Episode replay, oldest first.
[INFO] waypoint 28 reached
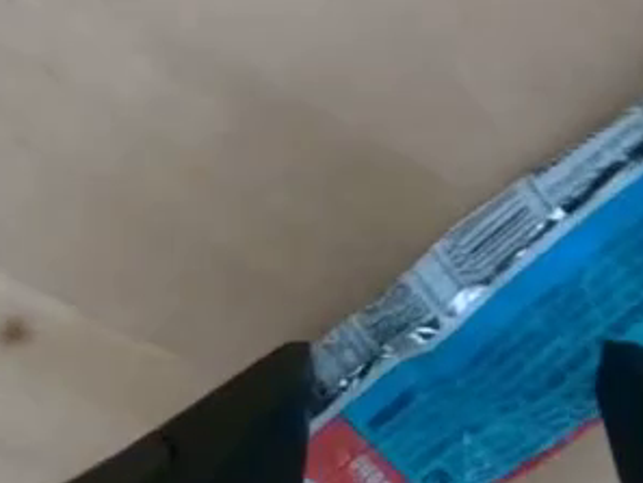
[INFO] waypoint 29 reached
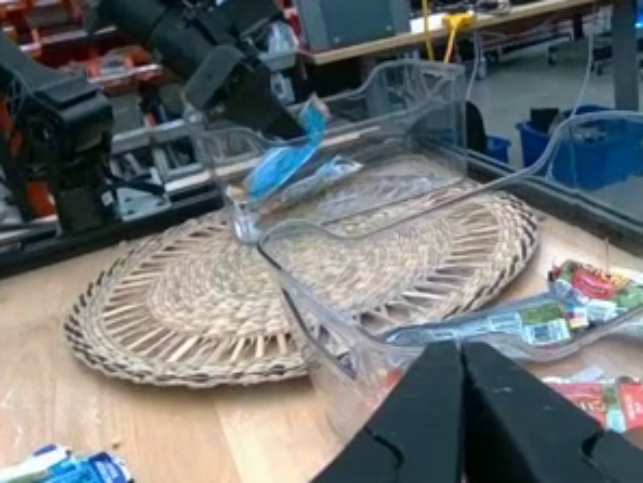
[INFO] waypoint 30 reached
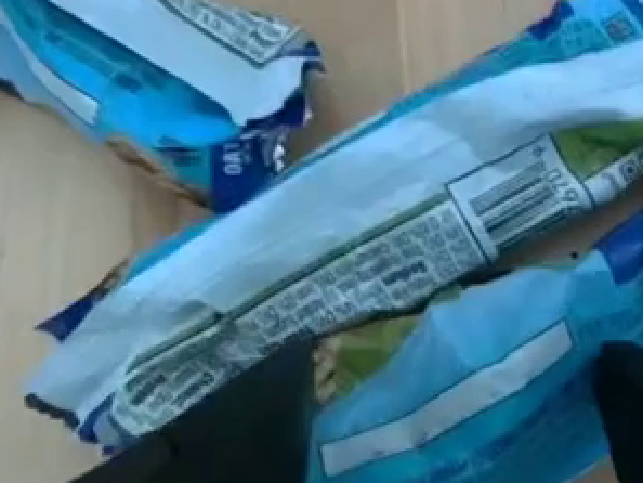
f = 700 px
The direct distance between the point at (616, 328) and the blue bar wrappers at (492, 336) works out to 0.018 m.
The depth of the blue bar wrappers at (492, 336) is 0.101 m.
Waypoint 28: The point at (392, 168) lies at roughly 0.115 m from the camera.
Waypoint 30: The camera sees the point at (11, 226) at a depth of 0.155 m.
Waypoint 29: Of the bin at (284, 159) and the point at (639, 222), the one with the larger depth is the bin at (284, 159).
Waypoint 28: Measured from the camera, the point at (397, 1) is 0.111 m away.
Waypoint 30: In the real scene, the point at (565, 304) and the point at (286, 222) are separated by 0.046 m, point to point.
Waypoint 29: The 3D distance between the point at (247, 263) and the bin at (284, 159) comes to 0.111 m.
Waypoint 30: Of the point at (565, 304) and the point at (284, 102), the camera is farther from the point at (284, 102).
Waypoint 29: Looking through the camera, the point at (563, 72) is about 4.193 m away.
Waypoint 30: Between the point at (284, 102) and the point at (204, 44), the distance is 0.020 m.
